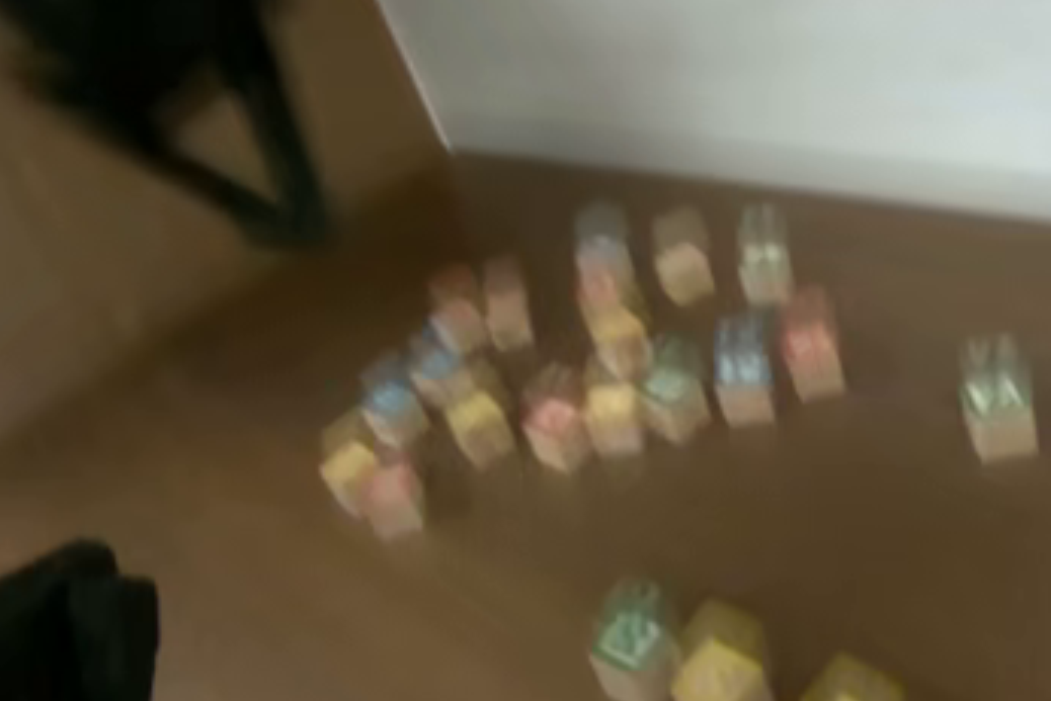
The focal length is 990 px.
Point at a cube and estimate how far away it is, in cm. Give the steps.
Position in the image: (721, 690)
Opposite edges: (679, 670), (768, 690)
Apparent span = sqrt((768 - 679)^2 + (690 - 670)^2) = 91 px
True span ≈ 3.9 cm
Depth = focal length * true span / apparent span = 990 * 3.9 / 91 = 42.4 cm
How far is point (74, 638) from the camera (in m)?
0.08
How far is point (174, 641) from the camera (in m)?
0.59
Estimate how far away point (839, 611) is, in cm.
47.0
